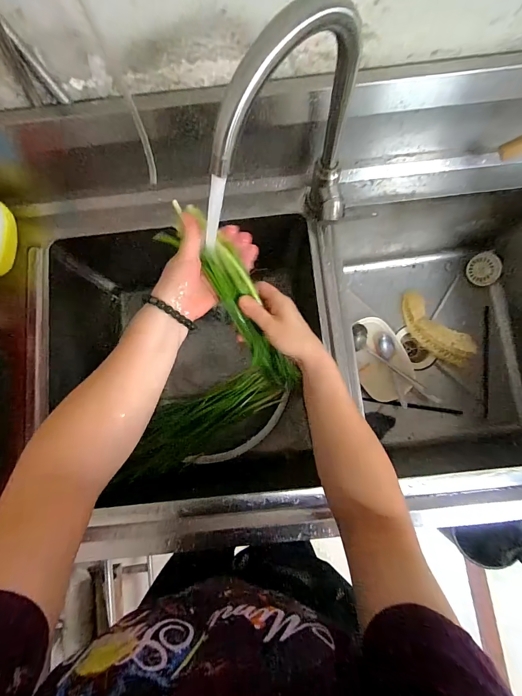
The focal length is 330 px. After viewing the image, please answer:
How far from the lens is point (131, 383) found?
0.341m

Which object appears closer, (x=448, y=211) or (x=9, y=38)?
(x=9, y=38)

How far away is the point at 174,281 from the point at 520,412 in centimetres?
80.7

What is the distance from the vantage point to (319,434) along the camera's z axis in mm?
400

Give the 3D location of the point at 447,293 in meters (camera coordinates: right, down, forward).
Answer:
(0.459, -0.134, 0.803)

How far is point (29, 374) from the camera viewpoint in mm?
524

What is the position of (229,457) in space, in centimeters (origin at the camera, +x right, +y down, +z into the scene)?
(-6.6, 22.8, 67.6)

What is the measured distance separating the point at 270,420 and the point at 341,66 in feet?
1.833

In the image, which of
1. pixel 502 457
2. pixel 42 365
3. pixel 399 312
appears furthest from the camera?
pixel 399 312

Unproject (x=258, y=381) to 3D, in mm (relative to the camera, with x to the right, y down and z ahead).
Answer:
(-6, 68, 661)

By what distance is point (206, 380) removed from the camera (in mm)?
713

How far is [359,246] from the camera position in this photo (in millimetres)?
699

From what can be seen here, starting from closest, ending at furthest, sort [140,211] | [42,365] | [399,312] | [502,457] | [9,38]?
[9,38]
[42,365]
[140,211]
[502,457]
[399,312]

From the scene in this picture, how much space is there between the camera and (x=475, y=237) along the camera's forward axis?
0.730 metres

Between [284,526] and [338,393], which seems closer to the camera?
[338,393]

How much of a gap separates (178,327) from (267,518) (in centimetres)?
31.2

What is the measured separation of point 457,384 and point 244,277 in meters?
0.618

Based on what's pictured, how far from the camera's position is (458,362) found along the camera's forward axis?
754mm

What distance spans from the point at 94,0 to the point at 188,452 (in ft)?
2.181

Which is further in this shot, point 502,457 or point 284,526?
point 502,457

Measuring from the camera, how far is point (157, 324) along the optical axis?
360 millimetres

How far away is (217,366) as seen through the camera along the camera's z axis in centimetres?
70.8

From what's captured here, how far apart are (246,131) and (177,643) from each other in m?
0.633
